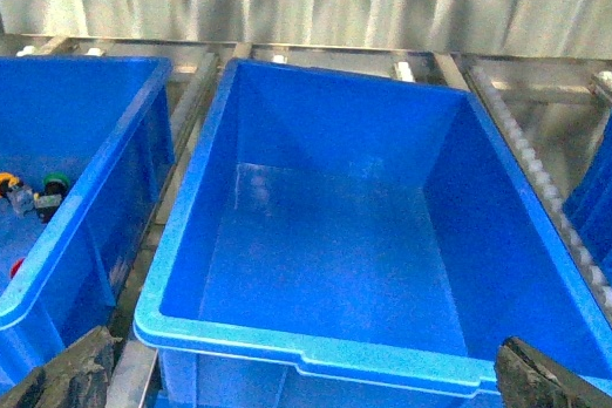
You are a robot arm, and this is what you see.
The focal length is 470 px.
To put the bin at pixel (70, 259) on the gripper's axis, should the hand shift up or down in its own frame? down
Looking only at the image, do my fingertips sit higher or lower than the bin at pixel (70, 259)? lower
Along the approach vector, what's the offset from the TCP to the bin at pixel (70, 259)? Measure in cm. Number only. 26.8
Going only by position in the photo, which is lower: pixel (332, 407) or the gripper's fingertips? pixel (332, 407)
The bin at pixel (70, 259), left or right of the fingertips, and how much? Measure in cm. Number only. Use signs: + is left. 17.0
